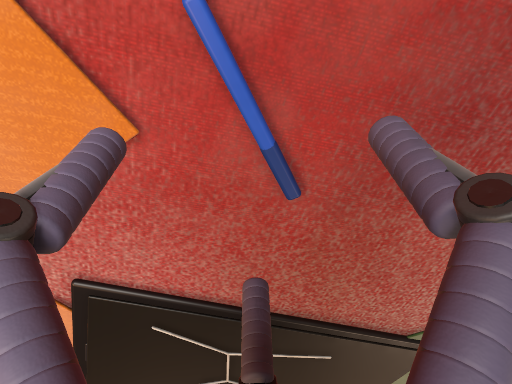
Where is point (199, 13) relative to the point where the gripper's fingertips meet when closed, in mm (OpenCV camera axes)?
(-27, -96, 31)

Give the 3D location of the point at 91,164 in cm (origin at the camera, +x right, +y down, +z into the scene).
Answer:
(-4.9, -0.8, 9.1)

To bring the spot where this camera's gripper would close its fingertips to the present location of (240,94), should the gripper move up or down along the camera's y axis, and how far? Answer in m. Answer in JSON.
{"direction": "up", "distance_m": 0.062}

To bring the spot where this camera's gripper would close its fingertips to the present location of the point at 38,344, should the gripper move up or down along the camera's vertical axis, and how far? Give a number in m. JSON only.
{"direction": "down", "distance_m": 0.024}

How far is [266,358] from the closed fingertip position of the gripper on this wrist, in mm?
68

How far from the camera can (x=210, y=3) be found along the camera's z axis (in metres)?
0.165

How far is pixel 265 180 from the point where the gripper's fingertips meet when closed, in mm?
107

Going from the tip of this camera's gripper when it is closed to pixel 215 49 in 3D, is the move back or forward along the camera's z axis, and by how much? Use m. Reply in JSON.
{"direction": "forward", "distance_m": 0.042}

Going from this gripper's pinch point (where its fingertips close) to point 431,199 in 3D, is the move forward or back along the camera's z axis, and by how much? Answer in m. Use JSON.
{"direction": "back", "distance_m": 0.055}

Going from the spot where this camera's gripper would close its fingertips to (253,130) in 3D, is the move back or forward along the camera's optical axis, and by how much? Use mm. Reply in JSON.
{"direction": "forward", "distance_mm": 72}

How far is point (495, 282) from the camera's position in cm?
5.5

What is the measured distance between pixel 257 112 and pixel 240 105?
1.2 cm

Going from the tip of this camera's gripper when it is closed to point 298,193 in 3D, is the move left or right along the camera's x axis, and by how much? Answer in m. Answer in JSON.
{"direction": "right", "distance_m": 0.035}

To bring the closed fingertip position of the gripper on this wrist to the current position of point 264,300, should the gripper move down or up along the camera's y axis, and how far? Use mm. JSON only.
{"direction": "down", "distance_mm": 50}

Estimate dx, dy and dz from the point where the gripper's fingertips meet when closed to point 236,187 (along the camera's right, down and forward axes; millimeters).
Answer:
(-13, -6, 110)

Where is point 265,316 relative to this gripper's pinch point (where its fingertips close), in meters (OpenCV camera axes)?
(0.007, 0.056, 0.015)

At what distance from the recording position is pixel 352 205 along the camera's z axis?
9.97 inches

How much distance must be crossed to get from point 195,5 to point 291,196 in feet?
0.455

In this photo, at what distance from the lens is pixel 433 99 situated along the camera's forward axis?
0.655 feet
